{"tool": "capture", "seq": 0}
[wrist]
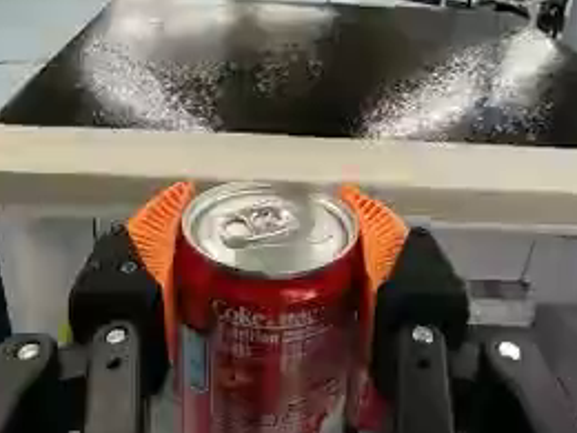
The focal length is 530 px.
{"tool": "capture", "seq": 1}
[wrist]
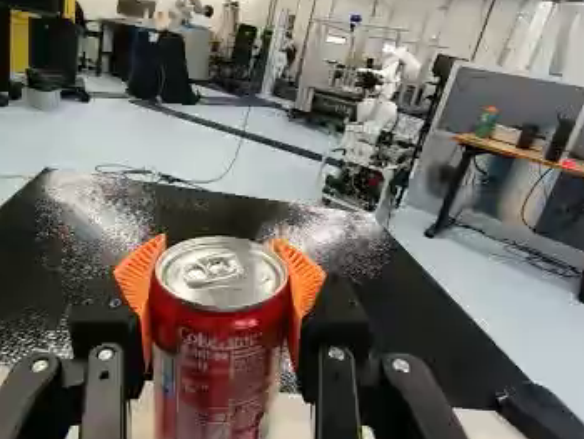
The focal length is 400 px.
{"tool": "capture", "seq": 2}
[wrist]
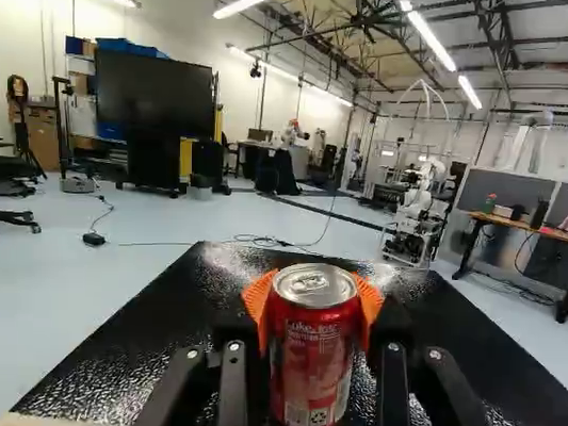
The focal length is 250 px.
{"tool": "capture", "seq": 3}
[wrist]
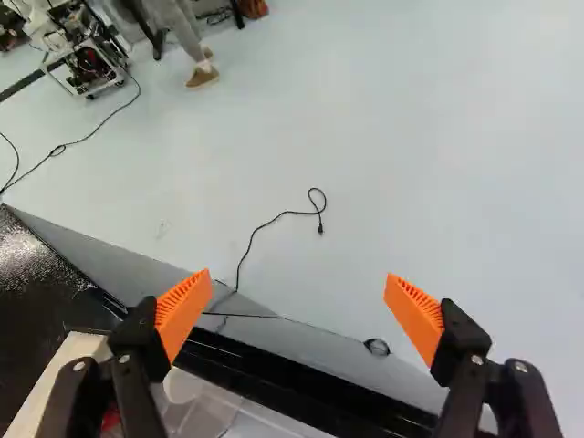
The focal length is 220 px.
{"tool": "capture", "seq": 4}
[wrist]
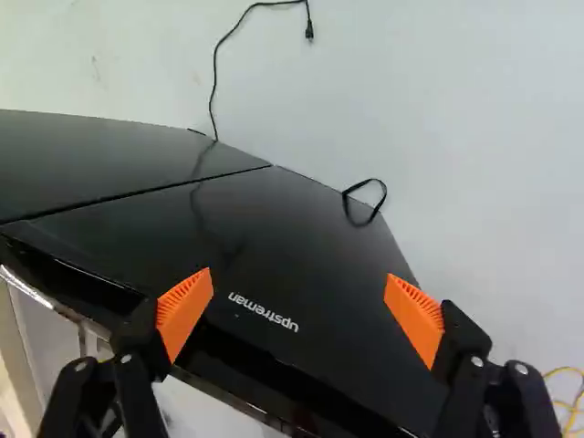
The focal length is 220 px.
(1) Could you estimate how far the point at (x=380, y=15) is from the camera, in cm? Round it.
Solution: Relative to the camera, the point at (x=380, y=15) sits at a depth of 69 centimetres.
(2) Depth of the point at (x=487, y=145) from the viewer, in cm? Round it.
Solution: The depth of the point at (x=487, y=145) is 74 centimetres.
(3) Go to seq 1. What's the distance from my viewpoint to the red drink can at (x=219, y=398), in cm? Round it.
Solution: The distance between the camera and the red drink can at (x=219, y=398) comes out to 17 centimetres.
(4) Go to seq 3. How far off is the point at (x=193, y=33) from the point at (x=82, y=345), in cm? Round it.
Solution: In the real scene, the point at (x=82, y=345) and the point at (x=193, y=33) are separated by 223 centimetres, point to point.
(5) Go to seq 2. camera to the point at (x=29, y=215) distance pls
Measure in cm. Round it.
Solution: The camera is separated from the point at (x=29, y=215) by 250 centimetres.
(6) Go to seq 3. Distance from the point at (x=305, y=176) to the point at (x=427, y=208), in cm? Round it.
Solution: The distance from the point at (x=427, y=208) to the point at (x=305, y=176) is 67 centimetres.
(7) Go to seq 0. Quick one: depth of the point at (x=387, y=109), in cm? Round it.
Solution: The point at (x=387, y=109) sits 36 centimetres from the camera.
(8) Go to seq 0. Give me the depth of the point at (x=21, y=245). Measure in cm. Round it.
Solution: From the lens, the point at (x=21, y=245) is about 30 centimetres away.
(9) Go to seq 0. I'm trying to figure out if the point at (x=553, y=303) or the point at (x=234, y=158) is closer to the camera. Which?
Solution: In the comparison between the point at (x=553, y=303) and the point at (x=234, y=158), the closer to the camera is the point at (x=234, y=158).
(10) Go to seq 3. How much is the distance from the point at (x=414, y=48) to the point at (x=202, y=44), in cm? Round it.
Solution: The point at (x=414, y=48) and the point at (x=202, y=44) are 196 centimetres apart.
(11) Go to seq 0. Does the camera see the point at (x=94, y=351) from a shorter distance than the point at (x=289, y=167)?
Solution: Yes.
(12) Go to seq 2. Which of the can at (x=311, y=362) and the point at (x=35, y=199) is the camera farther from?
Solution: Ranking the can at (x=311, y=362) and the point at (x=35, y=199) by depth, the farther comes out as the point at (x=35, y=199).
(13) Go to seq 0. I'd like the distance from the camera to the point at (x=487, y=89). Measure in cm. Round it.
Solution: The z-distance from the camera to the point at (x=487, y=89) is 40 centimetres.
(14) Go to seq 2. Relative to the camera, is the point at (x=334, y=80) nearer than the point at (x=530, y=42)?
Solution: No.
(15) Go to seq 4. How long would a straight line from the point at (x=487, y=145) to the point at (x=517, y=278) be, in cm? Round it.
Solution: Going straight from the point at (x=487, y=145) to the point at (x=517, y=278) covers 53 centimetres.
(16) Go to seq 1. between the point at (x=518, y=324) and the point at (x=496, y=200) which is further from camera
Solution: Of the pair the point at (x=518, y=324) and the point at (x=496, y=200), the one farther out is the point at (x=496, y=200).
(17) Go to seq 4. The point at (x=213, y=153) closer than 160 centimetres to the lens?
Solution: Yes.
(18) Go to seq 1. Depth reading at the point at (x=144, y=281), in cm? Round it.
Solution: The z-distance from the camera to the point at (x=144, y=281) is 16 centimetres.
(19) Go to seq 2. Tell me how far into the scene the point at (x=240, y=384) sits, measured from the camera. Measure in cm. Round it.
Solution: The depth at the point at (x=240, y=384) is 10 centimetres.
